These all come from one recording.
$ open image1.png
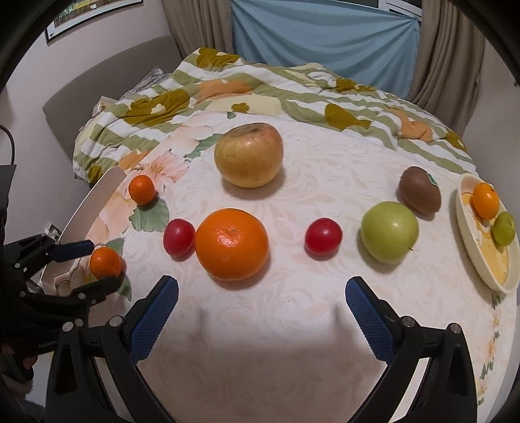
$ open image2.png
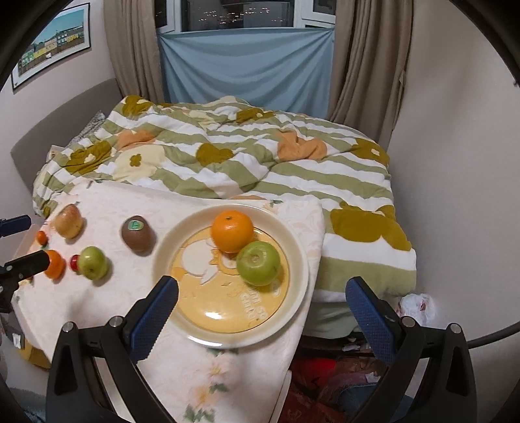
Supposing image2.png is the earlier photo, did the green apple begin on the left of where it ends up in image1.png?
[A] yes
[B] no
[A]

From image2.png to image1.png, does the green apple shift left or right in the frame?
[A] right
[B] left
[A]

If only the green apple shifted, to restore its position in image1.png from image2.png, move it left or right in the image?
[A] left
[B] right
[B]

